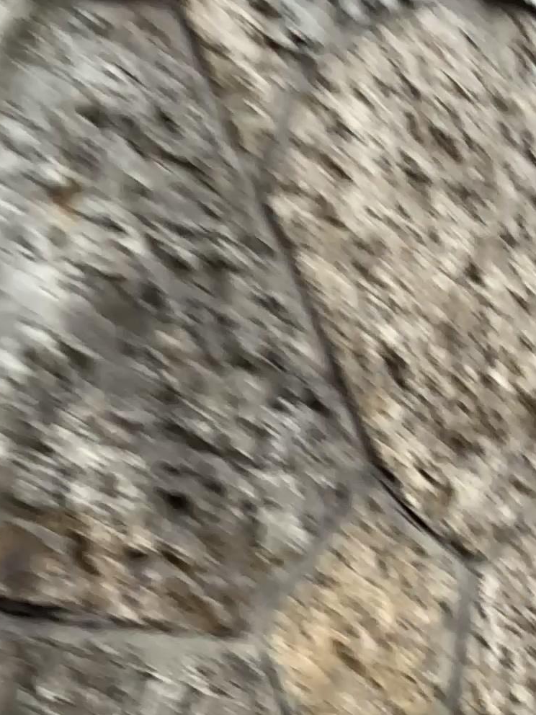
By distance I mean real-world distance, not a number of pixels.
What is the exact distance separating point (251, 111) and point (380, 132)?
0.52ft

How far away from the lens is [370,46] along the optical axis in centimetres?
127

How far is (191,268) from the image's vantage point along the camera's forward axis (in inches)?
45.3

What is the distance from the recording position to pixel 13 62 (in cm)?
109

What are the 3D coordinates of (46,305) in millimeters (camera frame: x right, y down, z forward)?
(-206, -47, 1081)

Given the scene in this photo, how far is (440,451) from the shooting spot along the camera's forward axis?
50.2 inches

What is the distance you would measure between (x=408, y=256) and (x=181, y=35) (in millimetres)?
335

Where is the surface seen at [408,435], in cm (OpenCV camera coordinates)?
(15, 9, 126)

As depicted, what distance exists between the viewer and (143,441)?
3.65 feet

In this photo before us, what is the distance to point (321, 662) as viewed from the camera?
1.18 m

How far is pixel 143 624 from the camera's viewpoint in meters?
1.09

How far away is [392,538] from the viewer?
124 centimetres

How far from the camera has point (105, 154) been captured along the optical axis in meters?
1.12

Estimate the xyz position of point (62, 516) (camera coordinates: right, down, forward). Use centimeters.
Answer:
(-19, 15, 107)
